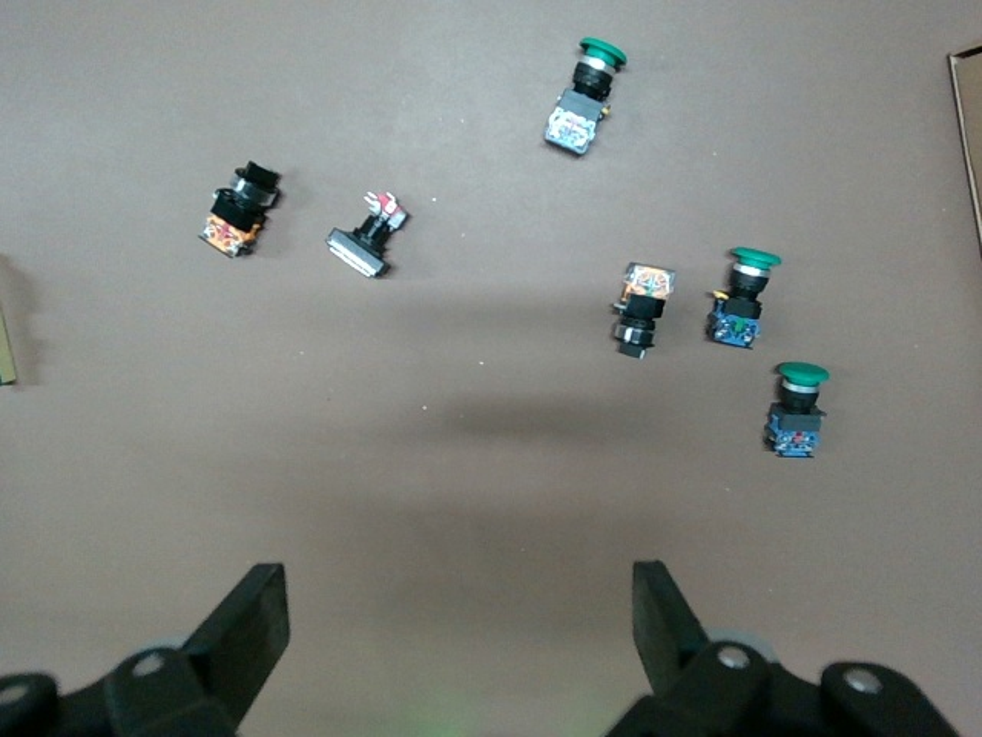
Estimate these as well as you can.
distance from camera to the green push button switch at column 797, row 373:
50.0 centimetres
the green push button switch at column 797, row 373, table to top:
3.0 centimetres
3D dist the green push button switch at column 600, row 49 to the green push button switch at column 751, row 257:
19.8 centimetres
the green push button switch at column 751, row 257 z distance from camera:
47.4 centimetres
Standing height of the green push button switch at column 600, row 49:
3.1 centimetres
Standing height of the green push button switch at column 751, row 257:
2.6 centimetres
